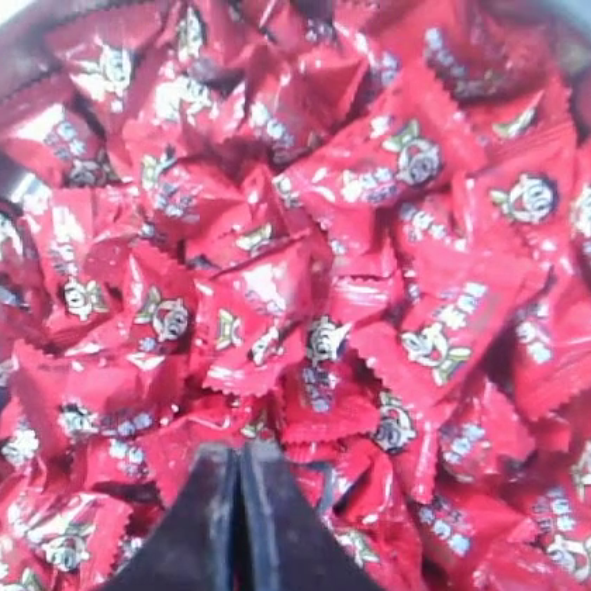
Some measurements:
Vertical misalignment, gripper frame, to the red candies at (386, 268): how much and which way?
up: 2.1 centimetres

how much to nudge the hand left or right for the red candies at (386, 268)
right: 3.7 centimetres

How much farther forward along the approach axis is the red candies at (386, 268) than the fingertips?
6.3 centimetres

